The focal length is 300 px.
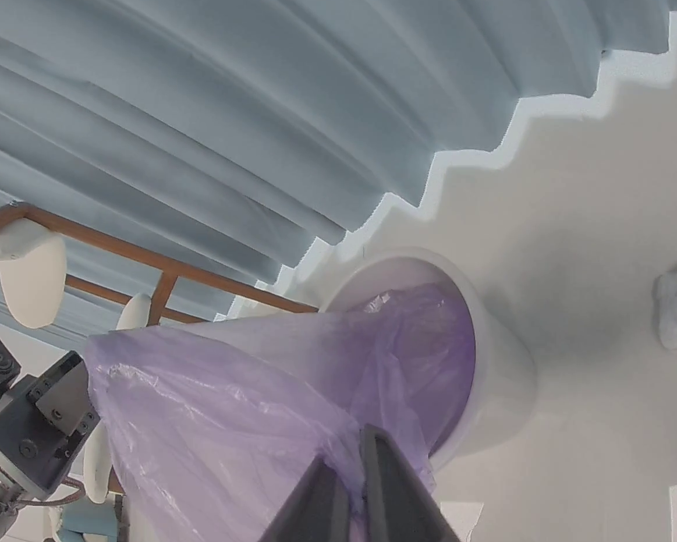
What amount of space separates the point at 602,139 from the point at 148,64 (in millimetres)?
792

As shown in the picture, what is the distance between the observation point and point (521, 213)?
455mm

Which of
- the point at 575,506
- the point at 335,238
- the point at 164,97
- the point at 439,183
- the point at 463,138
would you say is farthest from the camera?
the point at 335,238

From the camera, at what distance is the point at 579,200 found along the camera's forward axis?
380 millimetres

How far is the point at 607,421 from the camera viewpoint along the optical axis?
0.826 ft

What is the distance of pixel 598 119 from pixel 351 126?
444 mm

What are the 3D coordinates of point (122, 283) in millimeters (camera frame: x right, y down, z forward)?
(-864, 43, 1068)

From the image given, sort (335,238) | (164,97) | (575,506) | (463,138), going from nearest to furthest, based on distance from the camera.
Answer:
1. (575,506)
2. (164,97)
3. (463,138)
4. (335,238)

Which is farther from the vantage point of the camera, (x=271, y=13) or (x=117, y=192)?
(x=117, y=192)

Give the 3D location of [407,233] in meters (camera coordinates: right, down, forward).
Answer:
(0.153, -0.085, 0.659)

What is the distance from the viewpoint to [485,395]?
189 mm

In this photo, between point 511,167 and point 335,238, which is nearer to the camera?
point 511,167

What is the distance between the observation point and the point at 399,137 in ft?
1.899

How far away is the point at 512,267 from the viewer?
1.432 ft

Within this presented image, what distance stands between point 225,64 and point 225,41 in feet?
0.119

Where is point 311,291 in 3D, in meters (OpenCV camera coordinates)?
(-0.079, 0.059, 0.869)

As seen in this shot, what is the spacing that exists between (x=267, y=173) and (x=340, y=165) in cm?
16.3

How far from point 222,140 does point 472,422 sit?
60.4 centimetres

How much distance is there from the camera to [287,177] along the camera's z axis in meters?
0.632

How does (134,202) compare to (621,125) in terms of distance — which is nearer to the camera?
(621,125)

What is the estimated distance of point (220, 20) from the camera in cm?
36.6

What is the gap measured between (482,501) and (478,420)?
0.267 m

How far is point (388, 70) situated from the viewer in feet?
1.529
